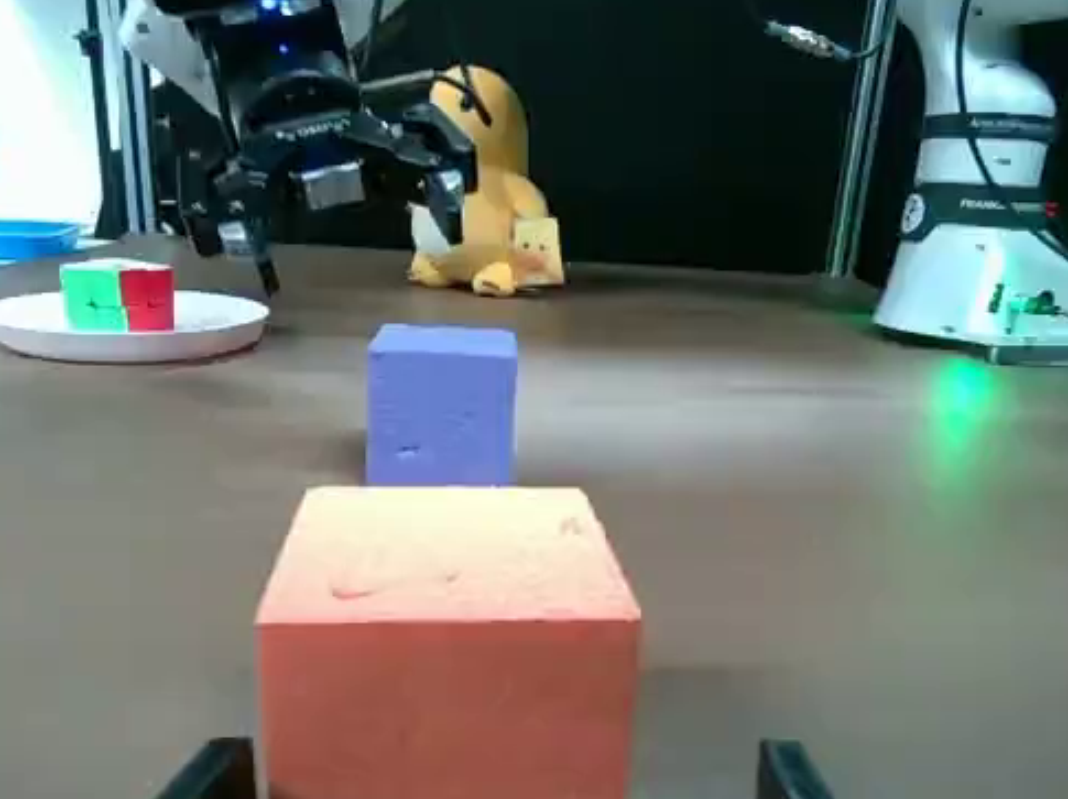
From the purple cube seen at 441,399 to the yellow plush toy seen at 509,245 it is six hundred twenty-four millimetres.
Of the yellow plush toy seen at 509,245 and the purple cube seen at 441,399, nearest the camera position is the purple cube.
